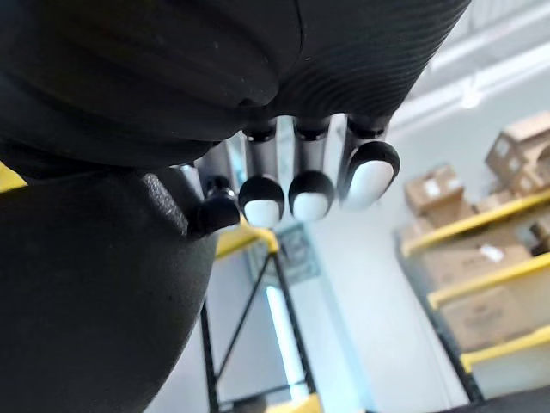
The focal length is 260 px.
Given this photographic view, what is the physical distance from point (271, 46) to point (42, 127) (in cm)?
4.8

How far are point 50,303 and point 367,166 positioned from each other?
0.104m

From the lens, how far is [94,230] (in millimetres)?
65

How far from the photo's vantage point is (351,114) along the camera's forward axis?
8.7 centimetres

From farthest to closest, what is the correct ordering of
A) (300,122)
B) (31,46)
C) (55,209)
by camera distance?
(300,122), (55,209), (31,46)

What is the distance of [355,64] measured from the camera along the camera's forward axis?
0.214 feet

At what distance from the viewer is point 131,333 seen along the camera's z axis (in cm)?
6.9

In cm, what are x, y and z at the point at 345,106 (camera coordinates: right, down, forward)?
(2.3, -3.5, 8.2)

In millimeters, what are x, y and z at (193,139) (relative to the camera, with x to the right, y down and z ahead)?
(-19, -20, 67)

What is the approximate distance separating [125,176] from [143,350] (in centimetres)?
4.8

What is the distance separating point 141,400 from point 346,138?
112 millimetres

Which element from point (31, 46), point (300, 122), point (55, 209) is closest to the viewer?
point (31, 46)

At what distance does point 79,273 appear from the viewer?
0.201ft

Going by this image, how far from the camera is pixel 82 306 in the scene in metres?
0.061

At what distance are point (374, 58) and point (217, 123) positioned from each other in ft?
0.136

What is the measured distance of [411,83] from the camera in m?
0.076

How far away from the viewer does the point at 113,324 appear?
2.58 inches

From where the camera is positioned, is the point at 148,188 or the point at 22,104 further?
the point at 148,188

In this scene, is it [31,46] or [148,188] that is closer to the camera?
[31,46]

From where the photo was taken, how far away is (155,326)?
75 mm

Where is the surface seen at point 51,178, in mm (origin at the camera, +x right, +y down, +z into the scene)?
(-54, -10, 64)

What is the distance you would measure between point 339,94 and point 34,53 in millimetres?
68

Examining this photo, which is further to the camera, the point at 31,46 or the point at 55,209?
the point at 55,209
